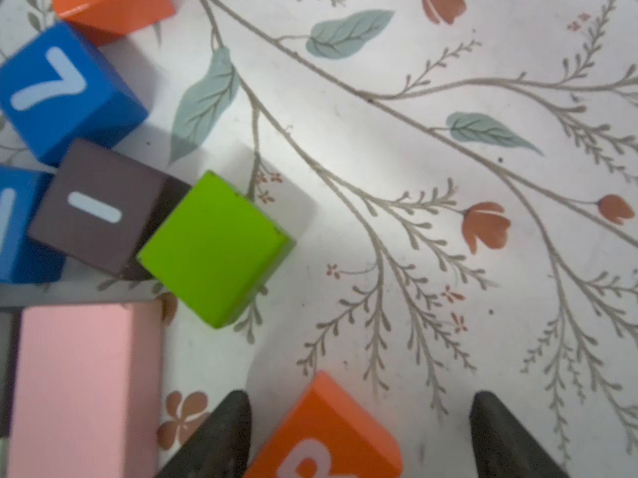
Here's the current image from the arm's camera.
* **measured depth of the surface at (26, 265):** 106 millimeters.
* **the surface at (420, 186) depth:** 105 millimeters.
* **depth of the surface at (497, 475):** 78 millimeters.
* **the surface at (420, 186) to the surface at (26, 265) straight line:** 116 millimeters.
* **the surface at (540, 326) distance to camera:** 96 millimeters.
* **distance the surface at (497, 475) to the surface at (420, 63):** 114 millimeters.
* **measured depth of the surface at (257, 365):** 107 millimeters.
